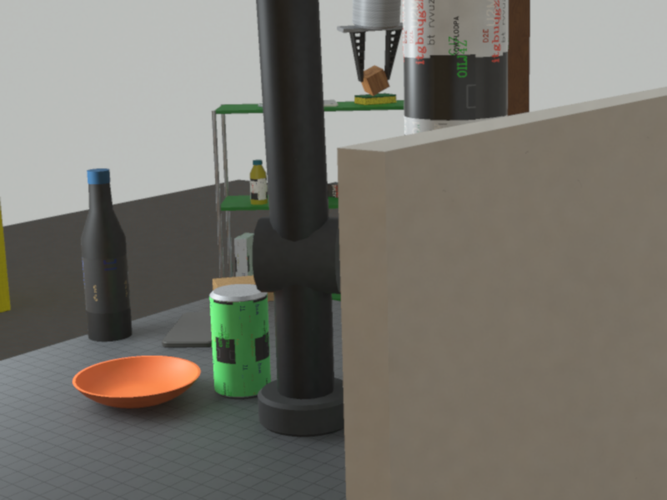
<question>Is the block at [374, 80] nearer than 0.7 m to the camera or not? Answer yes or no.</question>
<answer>no</answer>
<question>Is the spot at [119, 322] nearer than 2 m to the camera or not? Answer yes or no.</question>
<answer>yes</answer>
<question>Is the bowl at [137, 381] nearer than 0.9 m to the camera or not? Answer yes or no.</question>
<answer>no</answer>
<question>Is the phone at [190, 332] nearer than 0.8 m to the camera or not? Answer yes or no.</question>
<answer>no</answer>
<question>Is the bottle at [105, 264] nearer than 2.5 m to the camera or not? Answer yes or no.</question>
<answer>yes</answer>
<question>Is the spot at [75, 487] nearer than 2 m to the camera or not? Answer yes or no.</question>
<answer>yes</answer>
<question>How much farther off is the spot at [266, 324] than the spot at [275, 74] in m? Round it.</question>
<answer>0.2 m farther.</answer>
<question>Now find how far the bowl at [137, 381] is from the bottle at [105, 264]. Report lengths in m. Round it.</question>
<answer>I get 0.2 m.</answer>
